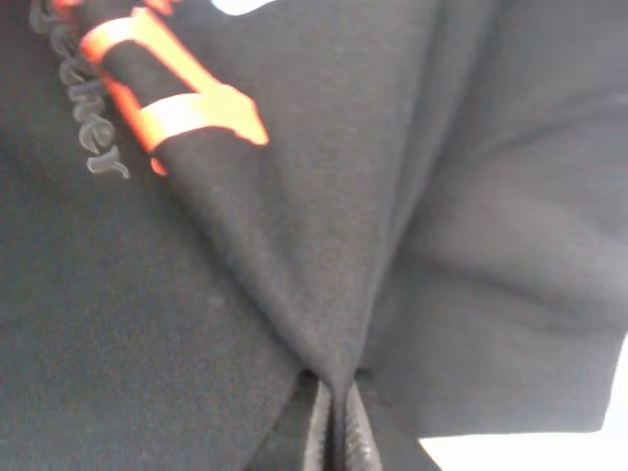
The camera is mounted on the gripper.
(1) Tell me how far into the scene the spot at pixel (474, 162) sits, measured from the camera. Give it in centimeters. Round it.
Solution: Approx. 24 cm.
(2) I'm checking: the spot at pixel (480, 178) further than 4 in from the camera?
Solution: Yep.
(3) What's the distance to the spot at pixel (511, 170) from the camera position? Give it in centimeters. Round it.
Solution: Approx. 24 cm.
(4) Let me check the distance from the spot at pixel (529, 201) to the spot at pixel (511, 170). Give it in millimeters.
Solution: Approx. 14 mm.
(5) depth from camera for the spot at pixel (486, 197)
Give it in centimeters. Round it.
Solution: Approx. 24 cm.
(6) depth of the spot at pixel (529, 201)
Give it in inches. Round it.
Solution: Approx. 9 in.
